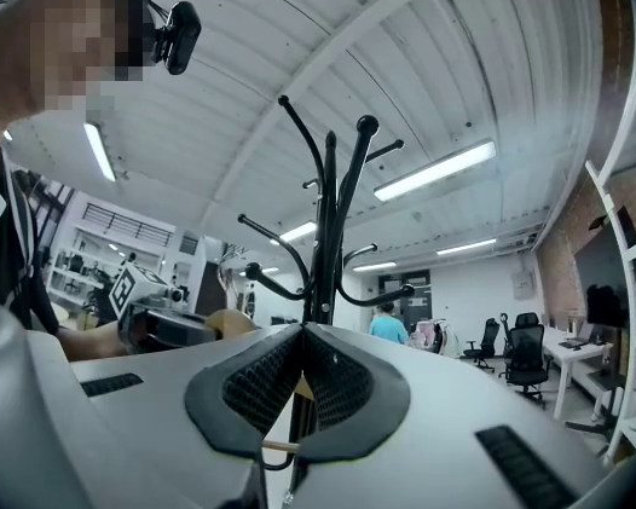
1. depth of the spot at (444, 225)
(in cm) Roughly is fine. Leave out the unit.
320
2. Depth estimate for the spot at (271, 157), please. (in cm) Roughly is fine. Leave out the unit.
191
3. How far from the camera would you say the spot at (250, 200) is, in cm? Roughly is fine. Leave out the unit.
284
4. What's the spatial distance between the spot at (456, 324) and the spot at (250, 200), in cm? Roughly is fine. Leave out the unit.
580
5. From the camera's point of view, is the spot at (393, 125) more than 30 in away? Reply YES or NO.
YES
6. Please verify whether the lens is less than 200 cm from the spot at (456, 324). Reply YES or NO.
NO
